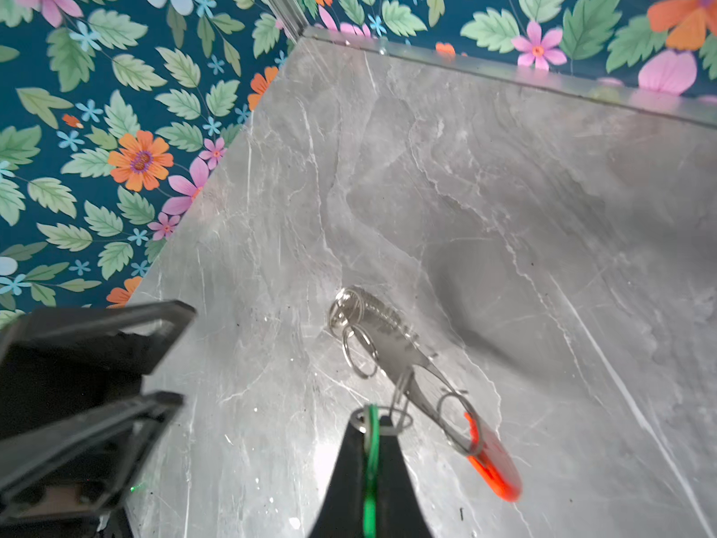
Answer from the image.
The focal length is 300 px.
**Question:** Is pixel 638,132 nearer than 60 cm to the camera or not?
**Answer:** yes

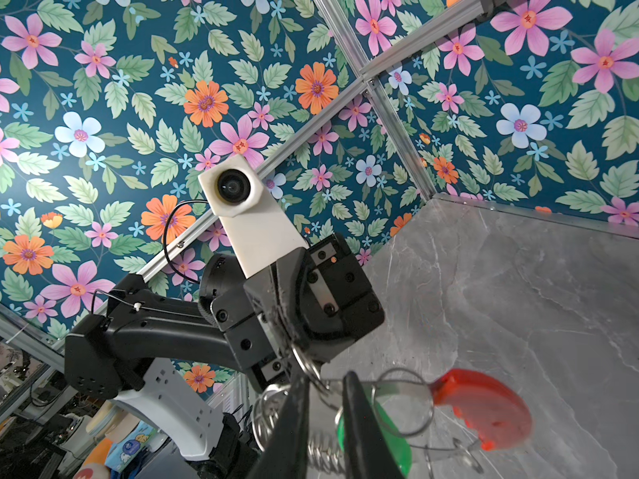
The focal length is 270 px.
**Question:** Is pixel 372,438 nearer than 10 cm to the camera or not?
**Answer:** yes

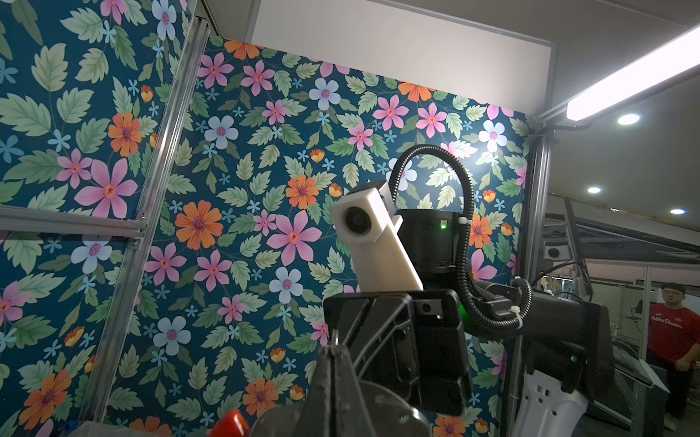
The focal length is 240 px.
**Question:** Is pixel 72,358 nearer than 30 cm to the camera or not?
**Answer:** no

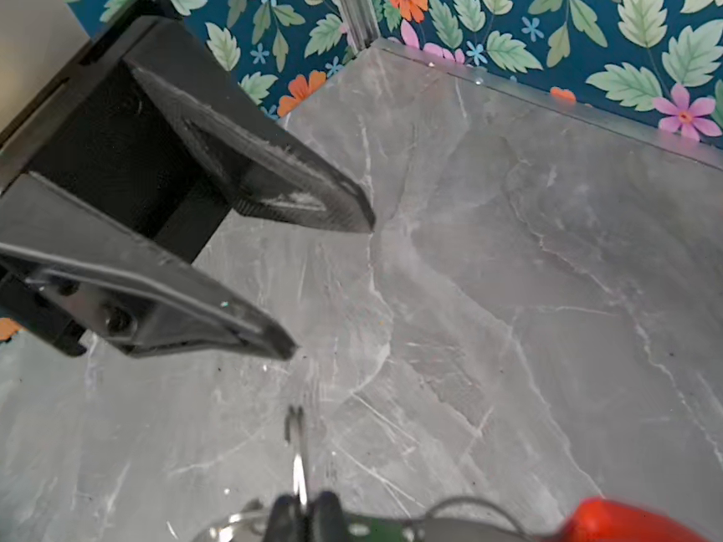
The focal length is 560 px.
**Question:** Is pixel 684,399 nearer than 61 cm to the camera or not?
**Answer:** yes

